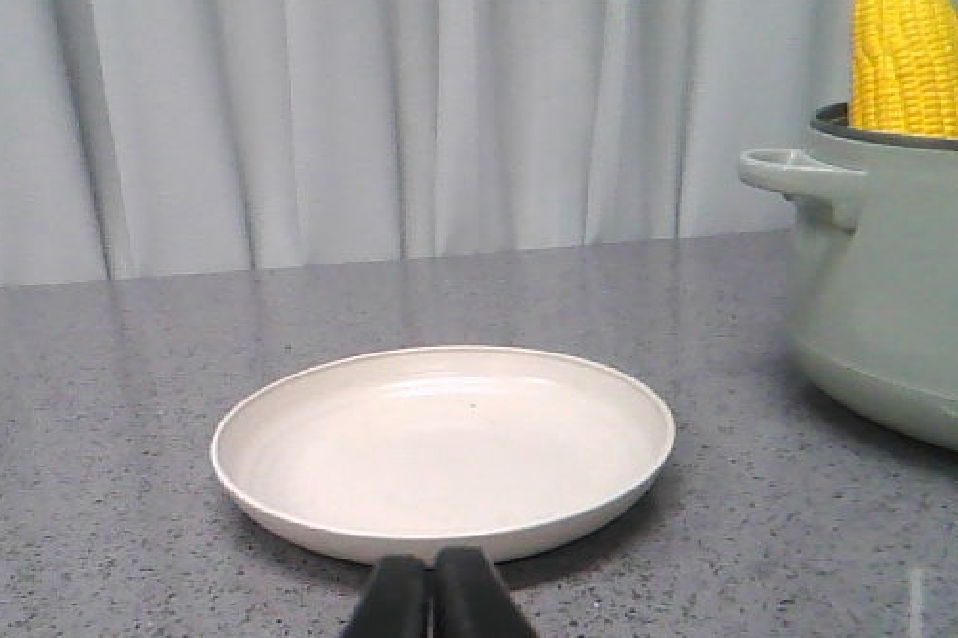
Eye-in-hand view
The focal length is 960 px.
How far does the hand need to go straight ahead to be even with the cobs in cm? roughly 34.6 cm
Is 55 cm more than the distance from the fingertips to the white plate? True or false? true
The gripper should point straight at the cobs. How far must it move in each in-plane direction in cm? right: 23.6 cm, up: 5.2 cm
